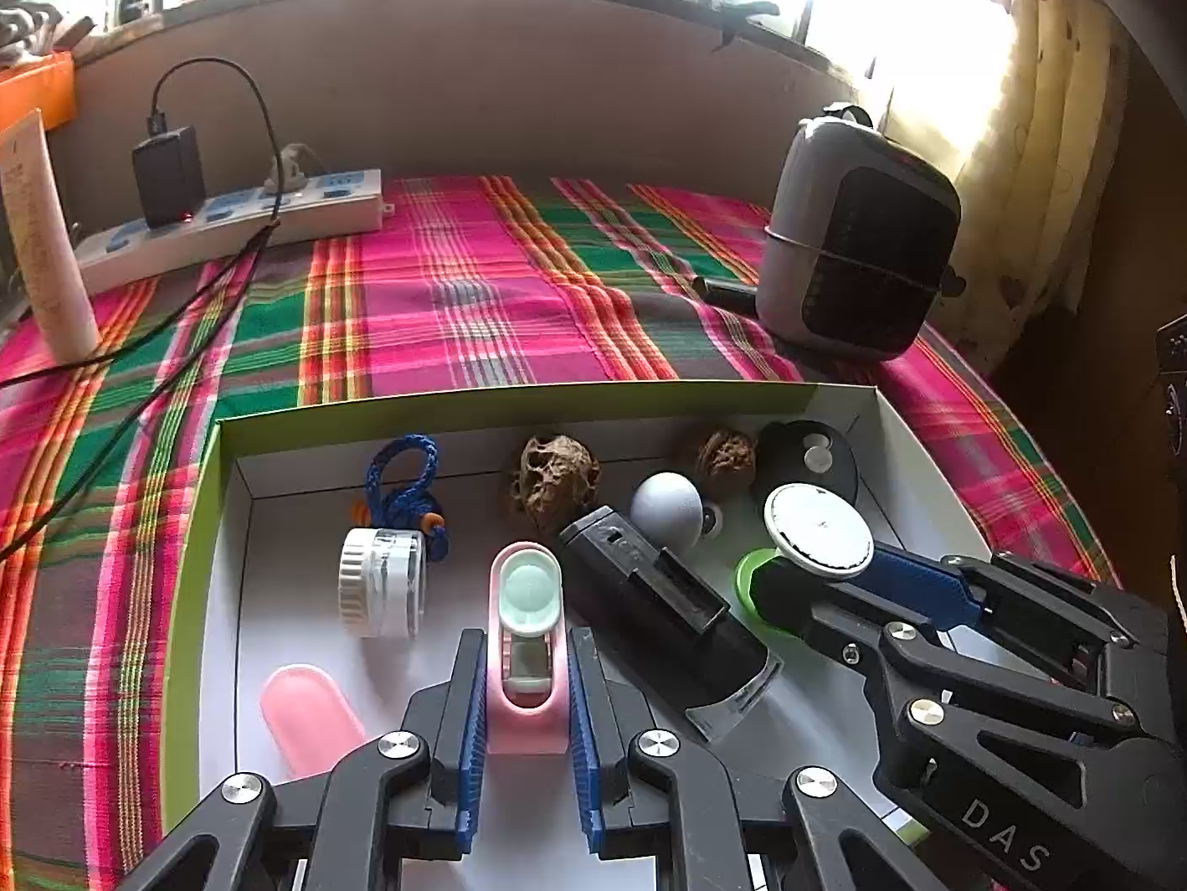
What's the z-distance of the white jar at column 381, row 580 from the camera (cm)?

11.2 cm

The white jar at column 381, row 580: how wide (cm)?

2.0 cm

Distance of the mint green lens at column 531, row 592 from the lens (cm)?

11.7 cm

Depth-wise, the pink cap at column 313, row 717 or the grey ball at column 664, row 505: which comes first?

the pink cap

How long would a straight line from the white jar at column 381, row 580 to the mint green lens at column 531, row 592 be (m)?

0.034 m

